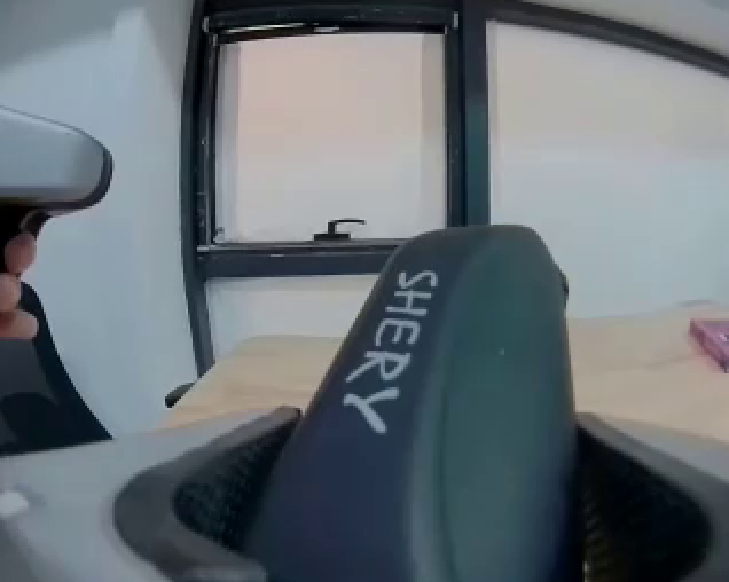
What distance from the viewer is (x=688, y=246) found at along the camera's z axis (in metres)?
1.123

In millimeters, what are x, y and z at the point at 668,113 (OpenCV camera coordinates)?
(1274, -736, 999)

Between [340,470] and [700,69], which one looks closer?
[340,470]

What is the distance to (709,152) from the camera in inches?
40.17

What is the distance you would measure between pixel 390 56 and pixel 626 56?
99.7cm

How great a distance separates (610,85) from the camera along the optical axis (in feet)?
3.260

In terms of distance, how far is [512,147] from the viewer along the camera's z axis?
106.6 centimetres

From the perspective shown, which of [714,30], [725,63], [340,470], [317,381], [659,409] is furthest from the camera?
[725,63]

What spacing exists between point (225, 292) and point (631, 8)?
5.901ft

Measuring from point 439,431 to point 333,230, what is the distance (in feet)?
3.642

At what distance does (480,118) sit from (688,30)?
108.2 centimetres

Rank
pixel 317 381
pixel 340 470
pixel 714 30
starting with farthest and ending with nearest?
pixel 714 30
pixel 317 381
pixel 340 470

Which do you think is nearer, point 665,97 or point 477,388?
point 477,388

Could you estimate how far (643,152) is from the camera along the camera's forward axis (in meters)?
1.045

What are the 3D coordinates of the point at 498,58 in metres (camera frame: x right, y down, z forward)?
(0.453, -0.825, 0.997)

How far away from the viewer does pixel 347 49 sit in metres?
1.009

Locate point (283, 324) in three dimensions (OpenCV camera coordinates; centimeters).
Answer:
(-28.0, 11.6, 121.5)

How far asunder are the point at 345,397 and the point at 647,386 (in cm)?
60.3

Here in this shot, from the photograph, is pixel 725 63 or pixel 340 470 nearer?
pixel 340 470

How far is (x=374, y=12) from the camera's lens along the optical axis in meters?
0.923

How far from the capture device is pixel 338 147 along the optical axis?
1094mm

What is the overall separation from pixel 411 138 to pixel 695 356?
1010mm

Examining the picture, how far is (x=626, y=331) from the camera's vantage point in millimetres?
693
